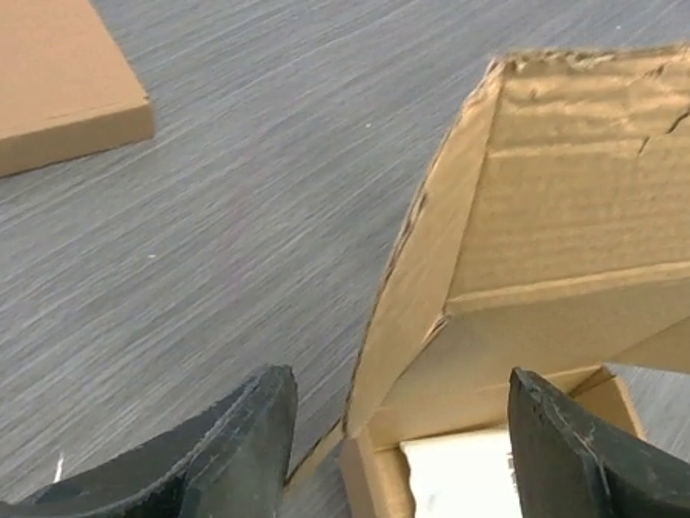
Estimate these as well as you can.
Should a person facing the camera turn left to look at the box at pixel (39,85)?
no
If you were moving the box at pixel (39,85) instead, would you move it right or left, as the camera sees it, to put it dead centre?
right
